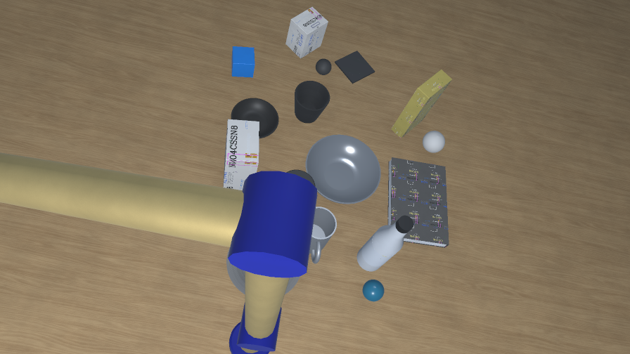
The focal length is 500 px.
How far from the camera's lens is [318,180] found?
1177 mm

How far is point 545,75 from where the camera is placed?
149.9cm

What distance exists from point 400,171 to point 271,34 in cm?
51.8

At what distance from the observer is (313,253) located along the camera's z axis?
1.076 meters

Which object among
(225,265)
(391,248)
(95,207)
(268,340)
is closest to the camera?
(95,207)

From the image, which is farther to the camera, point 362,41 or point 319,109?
point 362,41

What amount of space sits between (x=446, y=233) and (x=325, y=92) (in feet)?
1.472

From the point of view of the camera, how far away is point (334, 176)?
119.7 cm

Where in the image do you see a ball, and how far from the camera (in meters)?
(323,67), 1.295 meters

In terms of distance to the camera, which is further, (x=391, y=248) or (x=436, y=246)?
(x=436, y=246)

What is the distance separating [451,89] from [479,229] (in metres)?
0.418

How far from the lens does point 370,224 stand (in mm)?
1165

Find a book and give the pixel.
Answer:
(419, 200)

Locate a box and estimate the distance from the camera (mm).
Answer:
[306,32], 1256 mm

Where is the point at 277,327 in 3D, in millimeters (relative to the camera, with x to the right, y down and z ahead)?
(-62, 248, 815)

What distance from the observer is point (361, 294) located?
3.564 feet

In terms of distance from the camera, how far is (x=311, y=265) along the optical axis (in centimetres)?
109.3

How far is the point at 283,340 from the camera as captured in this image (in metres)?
1.012

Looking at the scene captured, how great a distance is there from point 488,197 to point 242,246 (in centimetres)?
101.9

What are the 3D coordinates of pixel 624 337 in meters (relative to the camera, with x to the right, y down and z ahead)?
(0.729, 0.379, 1.168)
